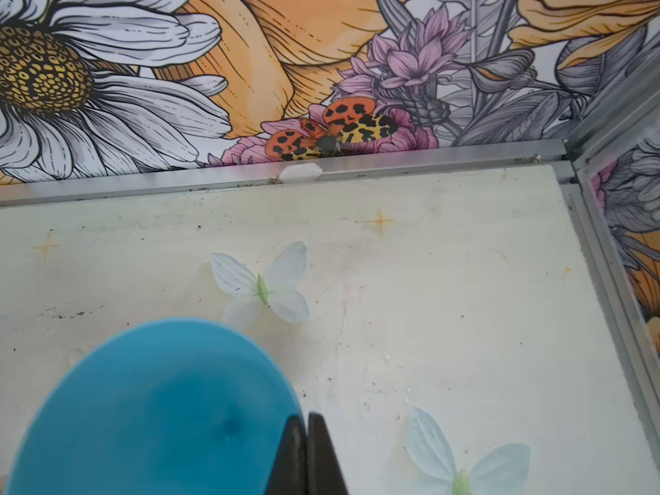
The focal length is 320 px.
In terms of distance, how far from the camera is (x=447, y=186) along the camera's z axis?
1.220ft

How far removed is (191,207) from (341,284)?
7.50 inches

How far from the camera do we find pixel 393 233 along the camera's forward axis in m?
0.351

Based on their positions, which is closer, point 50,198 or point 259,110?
point 259,110

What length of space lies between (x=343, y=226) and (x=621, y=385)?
28.9 cm

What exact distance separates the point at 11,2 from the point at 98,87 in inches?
2.84

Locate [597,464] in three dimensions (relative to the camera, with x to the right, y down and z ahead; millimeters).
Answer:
(227, 173, 288)

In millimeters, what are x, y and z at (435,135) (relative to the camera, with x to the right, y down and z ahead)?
(125, -125, 394)

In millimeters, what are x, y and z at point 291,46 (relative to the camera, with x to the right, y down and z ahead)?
(-33, -156, 262)

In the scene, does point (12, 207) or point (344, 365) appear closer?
point (344, 365)

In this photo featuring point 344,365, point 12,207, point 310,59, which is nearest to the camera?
point 310,59

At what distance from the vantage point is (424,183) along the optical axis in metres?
0.372

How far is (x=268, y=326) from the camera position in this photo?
1.031 ft

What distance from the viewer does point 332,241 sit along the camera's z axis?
346 millimetres

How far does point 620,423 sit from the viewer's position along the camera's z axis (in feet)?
0.980

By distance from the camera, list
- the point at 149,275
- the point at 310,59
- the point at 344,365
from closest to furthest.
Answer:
the point at 310,59 → the point at 344,365 → the point at 149,275

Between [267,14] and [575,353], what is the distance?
38.6 cm

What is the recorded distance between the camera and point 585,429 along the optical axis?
0.296m

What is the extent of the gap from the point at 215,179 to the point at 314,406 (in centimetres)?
26.9

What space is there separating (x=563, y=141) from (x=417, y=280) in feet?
0.893

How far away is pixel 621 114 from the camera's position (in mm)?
354

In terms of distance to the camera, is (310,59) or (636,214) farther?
(636,214)

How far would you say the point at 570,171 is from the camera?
1.319 ft
